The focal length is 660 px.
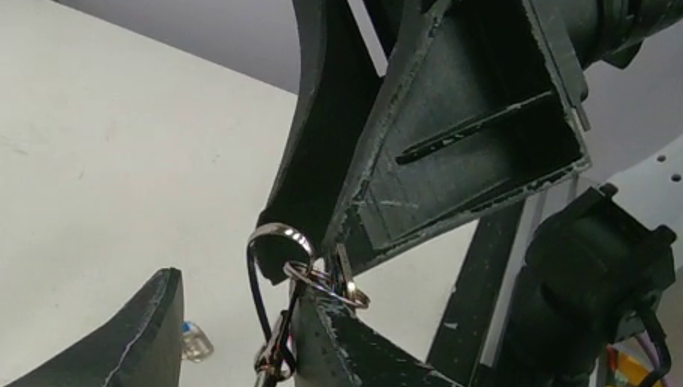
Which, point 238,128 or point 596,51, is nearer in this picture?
point 596,51

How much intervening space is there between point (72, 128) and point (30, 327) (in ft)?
0.848

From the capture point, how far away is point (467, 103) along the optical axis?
0.202m

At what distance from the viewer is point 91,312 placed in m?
0.466

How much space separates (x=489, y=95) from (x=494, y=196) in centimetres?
3.1

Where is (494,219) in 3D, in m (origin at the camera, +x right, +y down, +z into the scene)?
(0.152, 0.027, 0.696)

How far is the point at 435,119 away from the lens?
0.197 metres

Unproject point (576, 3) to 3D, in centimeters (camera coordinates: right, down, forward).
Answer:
(7.9, -6.5, 23.6)

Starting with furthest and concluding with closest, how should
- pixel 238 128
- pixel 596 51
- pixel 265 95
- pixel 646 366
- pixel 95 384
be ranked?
pixel 265 95, pixel 238 128, pixel 646 366, pixel 596 51, pixel 95 384

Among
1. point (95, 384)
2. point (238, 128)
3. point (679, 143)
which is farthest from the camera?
point (238, 128)

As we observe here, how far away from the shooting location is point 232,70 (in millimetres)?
849

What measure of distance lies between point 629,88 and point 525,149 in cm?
58.0

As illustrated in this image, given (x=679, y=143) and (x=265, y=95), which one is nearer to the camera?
(x=679, y=143)

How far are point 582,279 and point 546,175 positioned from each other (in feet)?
0.918

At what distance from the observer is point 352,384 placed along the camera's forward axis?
0.267ft

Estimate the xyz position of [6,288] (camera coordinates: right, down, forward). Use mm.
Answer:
(-253, 72, 461)

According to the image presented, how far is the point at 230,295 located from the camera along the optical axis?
1.691ft

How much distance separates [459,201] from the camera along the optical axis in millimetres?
199

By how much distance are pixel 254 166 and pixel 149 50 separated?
25.5cm

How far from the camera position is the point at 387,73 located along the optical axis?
0.194 m

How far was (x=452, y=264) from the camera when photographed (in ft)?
2.024

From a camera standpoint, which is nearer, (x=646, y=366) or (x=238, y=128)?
(x=646, y=366)

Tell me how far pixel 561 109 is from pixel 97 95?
1.972 feet
